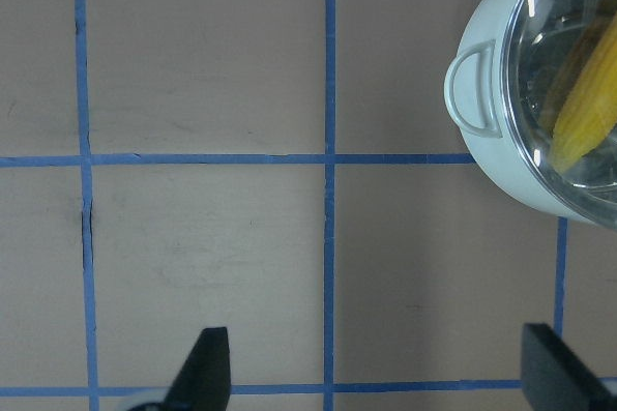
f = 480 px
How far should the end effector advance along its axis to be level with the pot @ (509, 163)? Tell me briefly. The along-axis distance from the fingertips to the pot @ (509, 163) works out to 0.216 m.
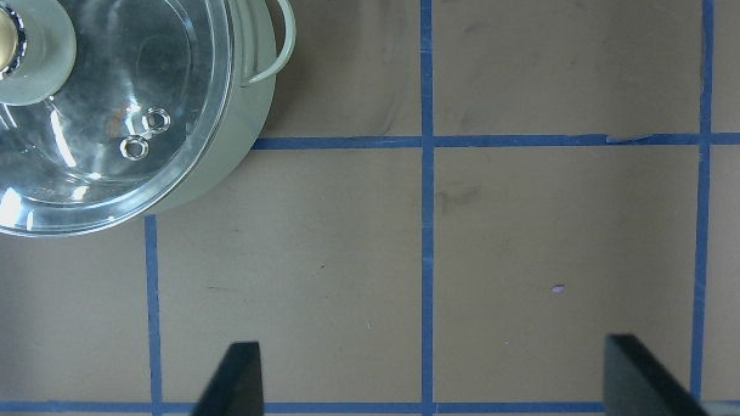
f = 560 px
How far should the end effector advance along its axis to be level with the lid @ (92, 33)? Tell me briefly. The along-axis distance from the fingertips to the lid @ (92, 33) works out to 0.258 m.
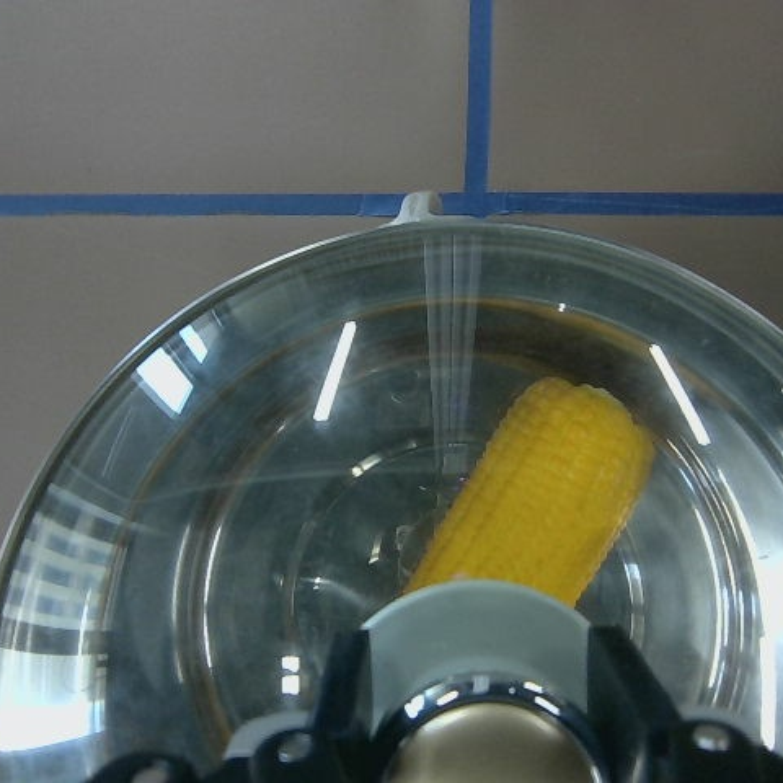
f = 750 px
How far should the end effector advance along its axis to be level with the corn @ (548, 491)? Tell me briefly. The along-axis distance from the fingertips to the corn @ (548, 491) works out to 0.072 m.
